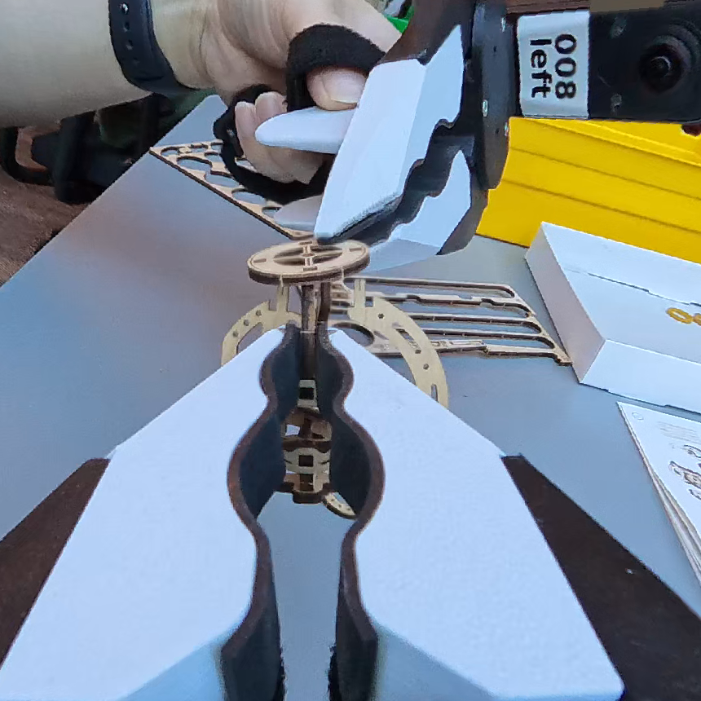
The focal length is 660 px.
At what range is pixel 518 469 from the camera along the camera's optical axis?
94mm

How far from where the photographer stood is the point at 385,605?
7.2cm

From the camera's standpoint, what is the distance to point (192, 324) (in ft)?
1.15

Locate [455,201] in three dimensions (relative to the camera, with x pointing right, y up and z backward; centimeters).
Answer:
(3.6, 5.1, -23.7)

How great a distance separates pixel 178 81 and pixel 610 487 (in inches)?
11.34

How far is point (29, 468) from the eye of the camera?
240 millimetres

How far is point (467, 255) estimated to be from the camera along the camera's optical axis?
0.54 meters

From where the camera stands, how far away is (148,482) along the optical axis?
0.292 feet

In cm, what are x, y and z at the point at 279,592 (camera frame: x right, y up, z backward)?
(-2.6, -8.6, -22.6)

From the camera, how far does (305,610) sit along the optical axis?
0.22 m

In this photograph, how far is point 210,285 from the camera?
390mm

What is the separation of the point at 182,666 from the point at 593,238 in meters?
0.54

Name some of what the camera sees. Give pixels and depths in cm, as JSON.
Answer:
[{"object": "grey table", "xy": [9, 451], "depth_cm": 24.4}]
